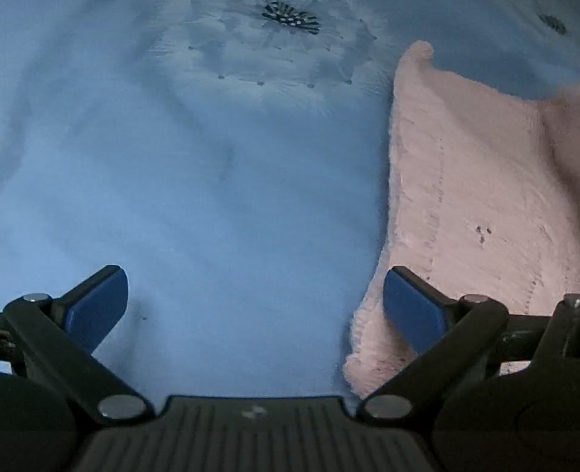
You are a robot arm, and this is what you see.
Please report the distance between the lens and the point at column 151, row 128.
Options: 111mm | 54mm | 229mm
229mm

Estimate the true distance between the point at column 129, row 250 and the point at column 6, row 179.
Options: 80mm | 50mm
80mm

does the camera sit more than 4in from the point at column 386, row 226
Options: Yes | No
Yes

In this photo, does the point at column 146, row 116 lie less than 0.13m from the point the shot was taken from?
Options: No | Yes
No

